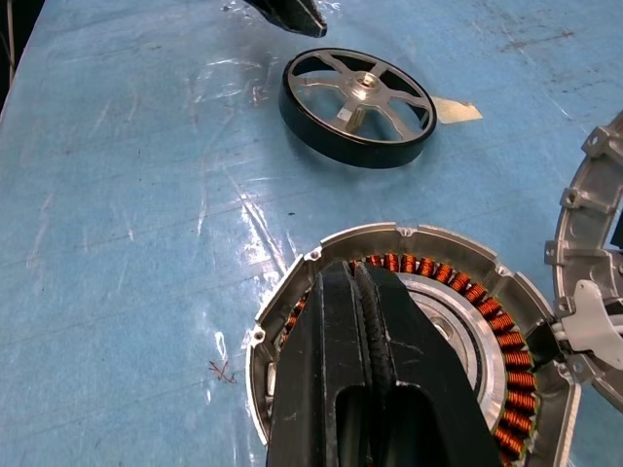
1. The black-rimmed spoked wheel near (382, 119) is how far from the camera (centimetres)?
22
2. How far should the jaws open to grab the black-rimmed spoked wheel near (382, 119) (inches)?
3
